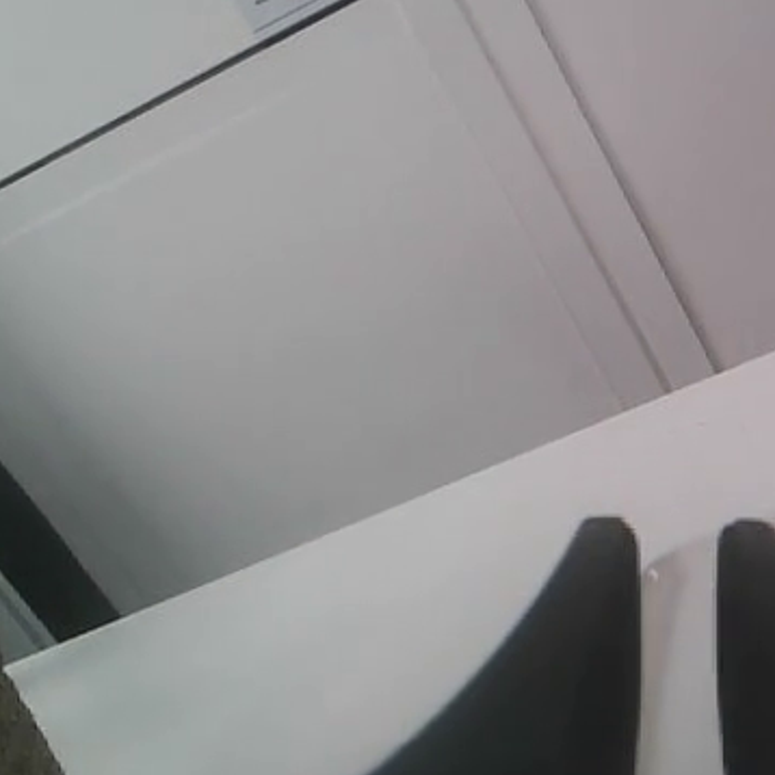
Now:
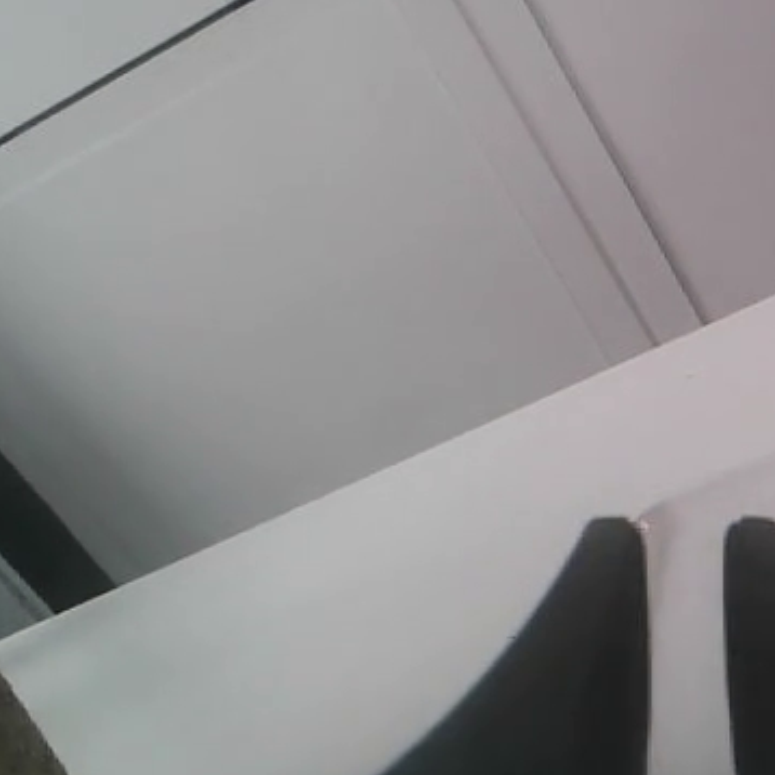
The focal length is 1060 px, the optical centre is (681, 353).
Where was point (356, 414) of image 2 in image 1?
[365, 449]
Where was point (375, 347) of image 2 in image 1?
[387, 383]
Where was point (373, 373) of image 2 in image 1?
[384, 409]
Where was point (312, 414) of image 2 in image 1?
[322, 448]
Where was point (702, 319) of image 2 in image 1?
[713, 365]
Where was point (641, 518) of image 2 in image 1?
[651, 566]
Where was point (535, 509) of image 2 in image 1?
[544, 553]
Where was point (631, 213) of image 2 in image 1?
[646, 257]
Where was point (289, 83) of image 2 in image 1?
[314, 120]
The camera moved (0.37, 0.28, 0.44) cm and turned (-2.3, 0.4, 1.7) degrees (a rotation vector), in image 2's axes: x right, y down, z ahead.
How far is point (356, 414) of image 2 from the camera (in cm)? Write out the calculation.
Same point in image 1: (365, 449)
Lens distortion: small
With the camera's turn undone = (365, 449) rotated by (2.3, -0.4, -1.7) degrees = (360, 416)
Disparity in x = 360 - 356 = 4 px, too small to triangulate
Depth by eye ≈ 129.6 cm
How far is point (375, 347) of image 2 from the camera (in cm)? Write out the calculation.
Same point in image 1: (387, 383)
Lens distortion: small
With the camera's turn undone = (387, 383) rotated by (2.3, -0.4, -1.7) degrees = (380, 349)
Disparity in x = 380 - 375 = 5 px, too small to triangulate
Depth by eye ≈ 125.6 cm
